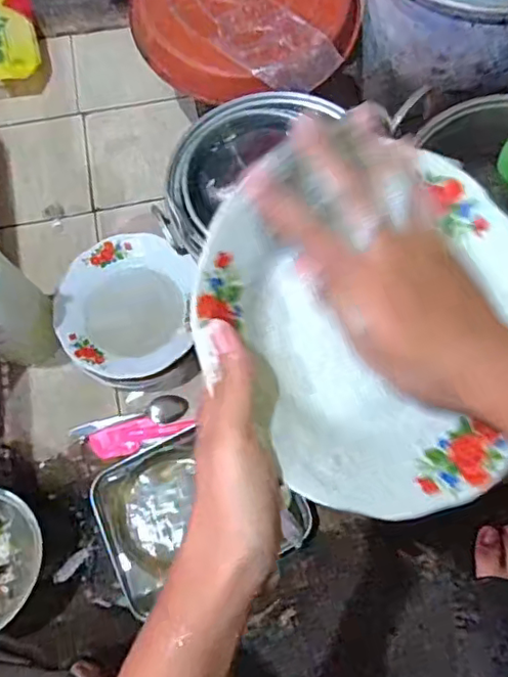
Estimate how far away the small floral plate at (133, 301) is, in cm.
85.3
